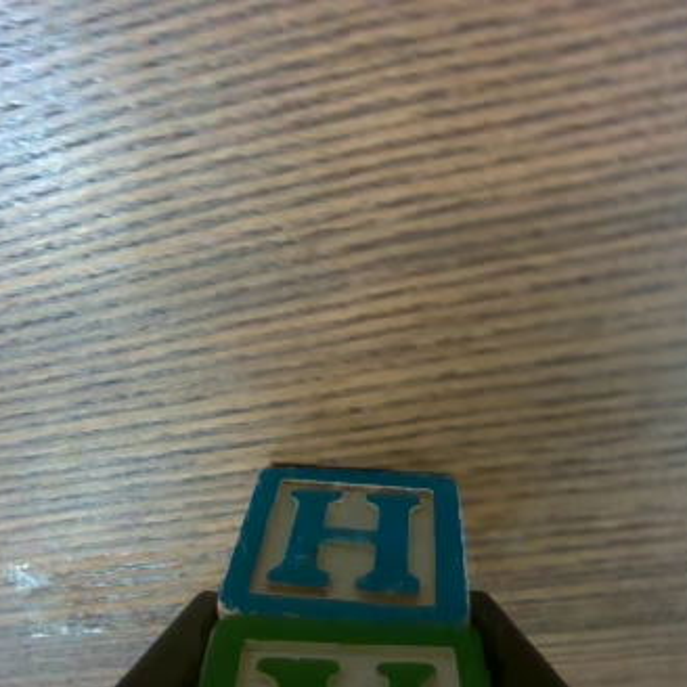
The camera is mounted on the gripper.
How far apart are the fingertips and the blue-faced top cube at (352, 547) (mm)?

Measured from the fingertips, the blue-faced top cube at (352, 547) is 16mm away.

